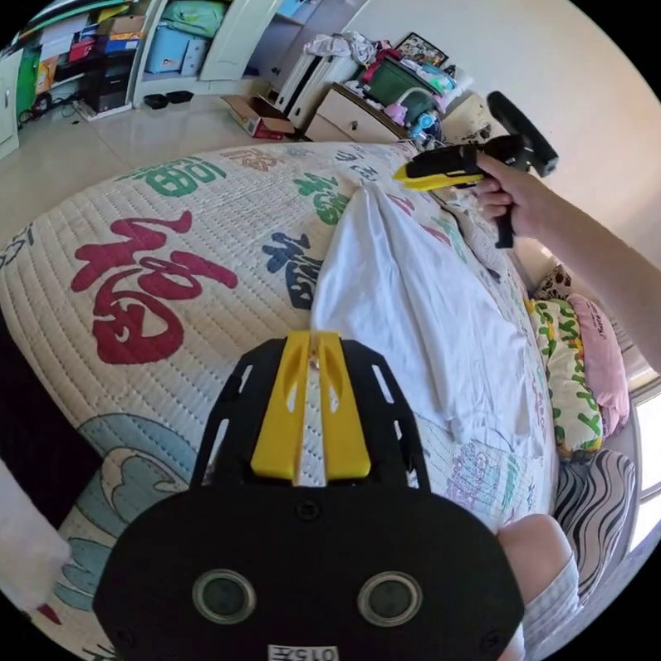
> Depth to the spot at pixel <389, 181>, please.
Depth: 46.5 centimetres.
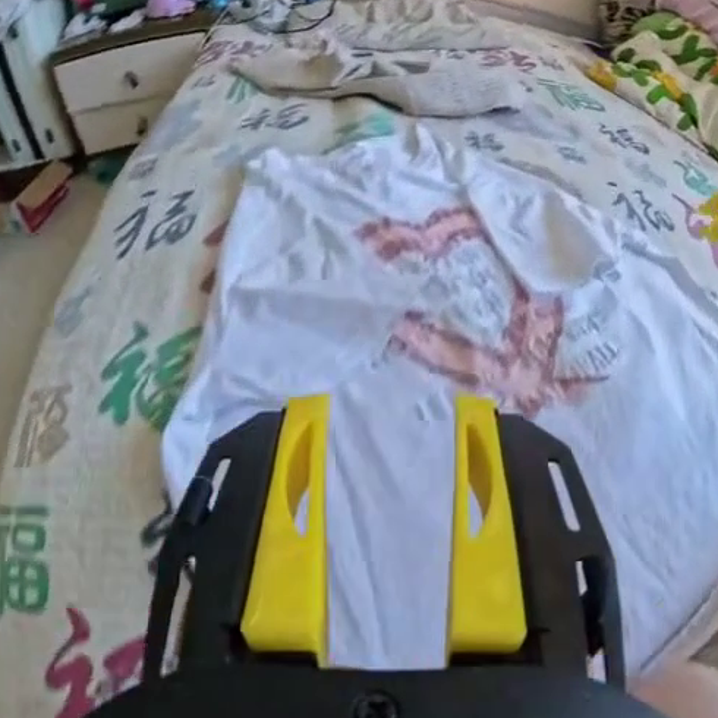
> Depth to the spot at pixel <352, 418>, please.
Depth: 30.6 centimetres.
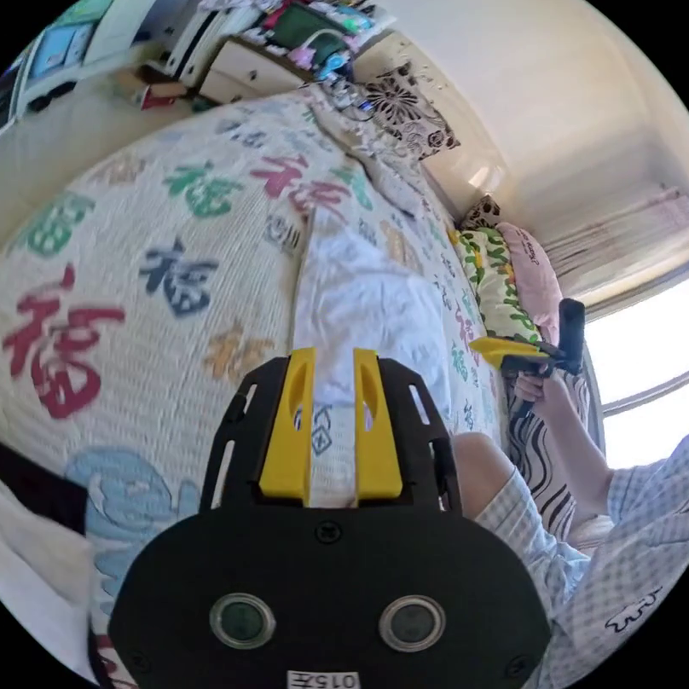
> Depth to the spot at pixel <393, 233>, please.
Depth: 58.4 centimetres.
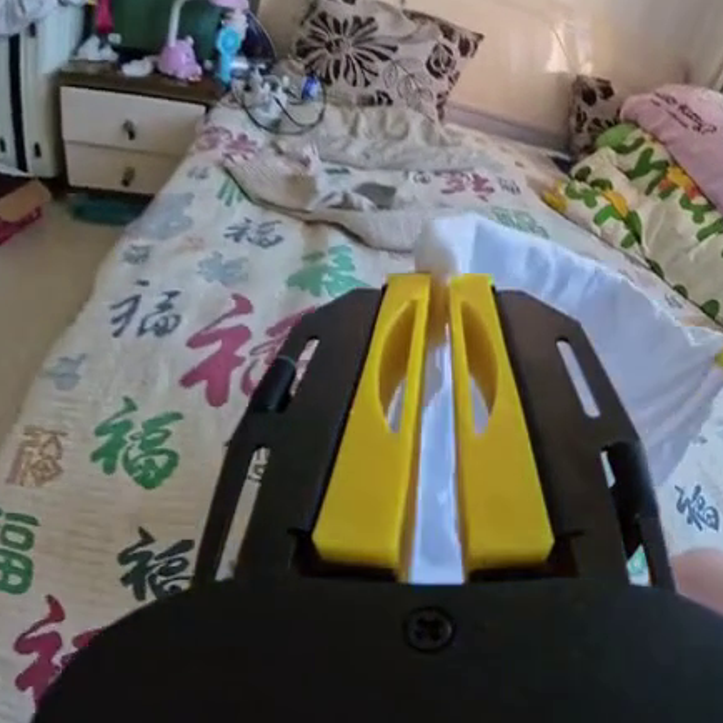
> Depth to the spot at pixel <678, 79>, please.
Depth: 156.1 centimetres.
